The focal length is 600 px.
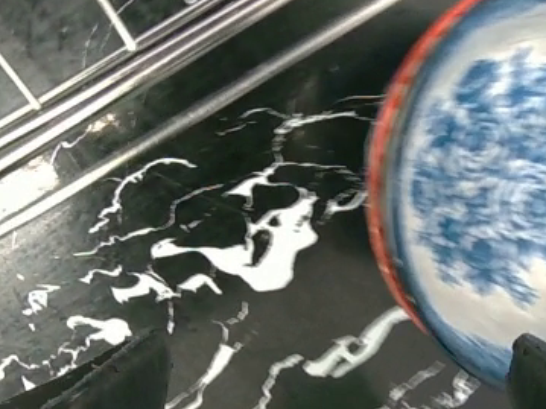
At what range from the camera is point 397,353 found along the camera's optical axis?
233 millimetres

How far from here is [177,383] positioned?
218 millimetres

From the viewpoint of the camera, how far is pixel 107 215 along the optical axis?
0.20 meters

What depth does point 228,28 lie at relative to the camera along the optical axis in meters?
0.20

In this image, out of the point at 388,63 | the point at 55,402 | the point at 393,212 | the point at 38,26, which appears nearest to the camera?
the point at 55,402

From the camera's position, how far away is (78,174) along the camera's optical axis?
0.20 meters

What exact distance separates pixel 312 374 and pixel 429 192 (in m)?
0.09

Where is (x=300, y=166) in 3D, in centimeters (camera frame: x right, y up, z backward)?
(1.0, 1.3, -21.2)

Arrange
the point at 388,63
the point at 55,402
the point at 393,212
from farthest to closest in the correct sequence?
1. the point at 388,63
2. the point at 393,212
3. the point at 55,402

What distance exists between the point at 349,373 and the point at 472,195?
86 millimetres

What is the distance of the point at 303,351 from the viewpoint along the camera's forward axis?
0.23 m

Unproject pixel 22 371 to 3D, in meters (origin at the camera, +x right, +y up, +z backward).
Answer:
(-0.085, -0.057, -0.207)

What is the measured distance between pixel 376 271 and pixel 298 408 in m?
0.06

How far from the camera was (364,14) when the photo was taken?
0.21 meters

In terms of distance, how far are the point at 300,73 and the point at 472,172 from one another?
0.218ft

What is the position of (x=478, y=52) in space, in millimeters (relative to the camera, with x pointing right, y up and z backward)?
(60, 45, -175)

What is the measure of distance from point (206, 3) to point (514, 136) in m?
0.11

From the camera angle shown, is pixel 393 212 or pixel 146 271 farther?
pixel 146 271

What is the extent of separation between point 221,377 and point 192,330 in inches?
0.87

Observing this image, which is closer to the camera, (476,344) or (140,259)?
(476,344)

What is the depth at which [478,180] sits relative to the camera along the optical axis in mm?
197

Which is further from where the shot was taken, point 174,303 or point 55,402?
point 174,303

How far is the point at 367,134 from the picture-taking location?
21.4cm
